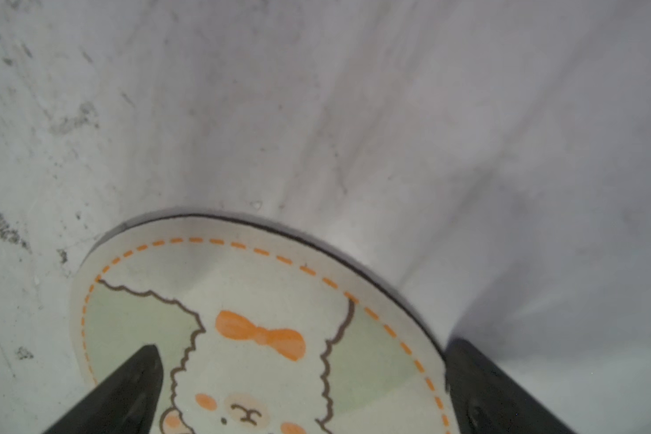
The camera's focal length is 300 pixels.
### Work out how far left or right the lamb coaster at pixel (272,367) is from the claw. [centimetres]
Laterally, the lamb coaster at pixel (272,367) lies away from the gripper tips by 1.2 cm left.

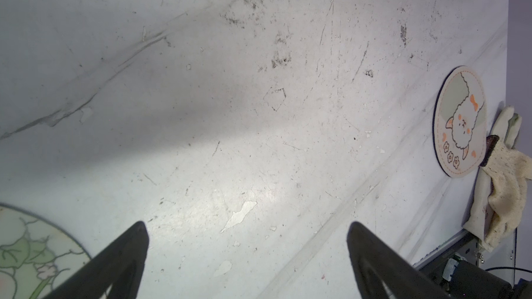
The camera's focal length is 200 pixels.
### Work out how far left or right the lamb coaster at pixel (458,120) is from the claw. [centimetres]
Laterally, the lamb coaster at pixel (458,120) lies away from the gripper tips by 34.8 cm right.

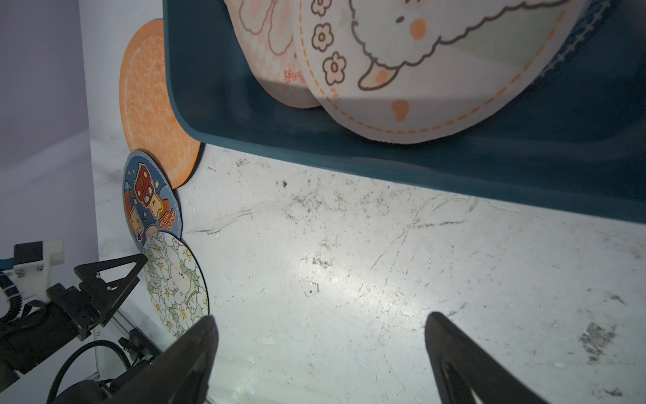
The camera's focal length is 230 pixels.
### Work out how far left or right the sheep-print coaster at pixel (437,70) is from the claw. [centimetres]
Laterally, the sheep-print coaster at pixel (437,70) lies away from the gripper tips by 7.8 cm right.

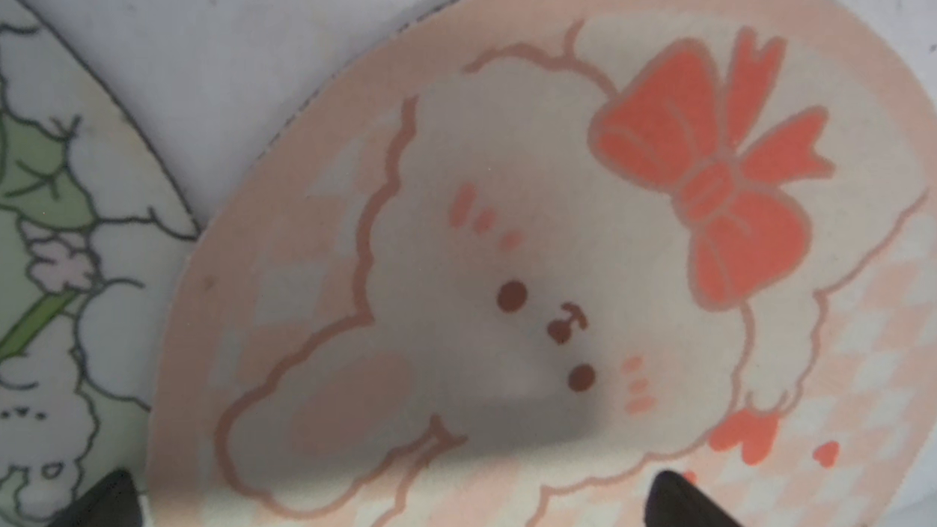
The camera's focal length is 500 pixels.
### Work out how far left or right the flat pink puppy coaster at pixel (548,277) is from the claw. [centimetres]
Laterally, the flat pink puppy coaster at pixel (548,277) lies away from the gripper tips by 2.7 cm right.

